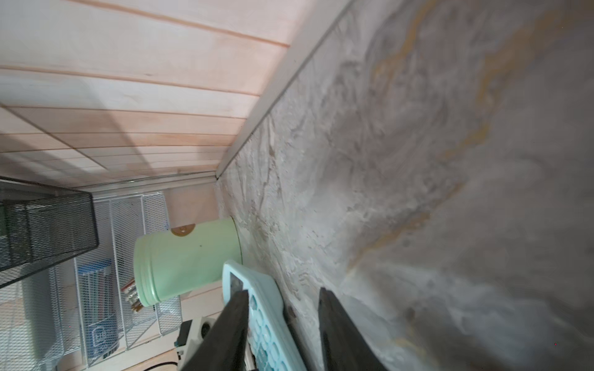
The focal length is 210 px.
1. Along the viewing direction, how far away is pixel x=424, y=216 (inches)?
2.6
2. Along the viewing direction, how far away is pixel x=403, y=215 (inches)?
2.9
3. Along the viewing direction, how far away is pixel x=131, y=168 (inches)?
18.9
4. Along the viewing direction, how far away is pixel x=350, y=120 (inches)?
3.5
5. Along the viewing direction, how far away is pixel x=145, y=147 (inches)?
14.2
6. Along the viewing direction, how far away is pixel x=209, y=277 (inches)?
13.8
